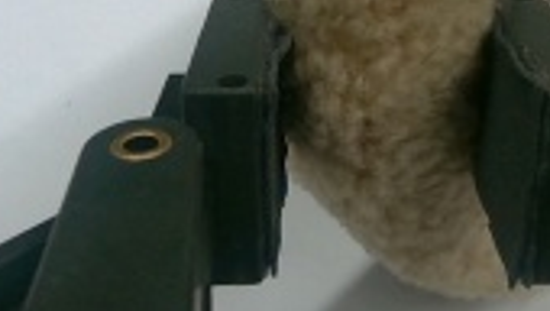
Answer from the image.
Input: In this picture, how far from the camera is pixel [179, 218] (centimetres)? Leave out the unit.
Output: 6.6
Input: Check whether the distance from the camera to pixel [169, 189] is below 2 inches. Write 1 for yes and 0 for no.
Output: 0
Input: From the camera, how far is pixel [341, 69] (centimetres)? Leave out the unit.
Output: 8.9
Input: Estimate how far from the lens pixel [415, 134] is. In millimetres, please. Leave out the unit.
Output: 94
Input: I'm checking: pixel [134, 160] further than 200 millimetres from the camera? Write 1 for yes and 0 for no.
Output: 0
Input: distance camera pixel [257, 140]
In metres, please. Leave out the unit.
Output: 0.081
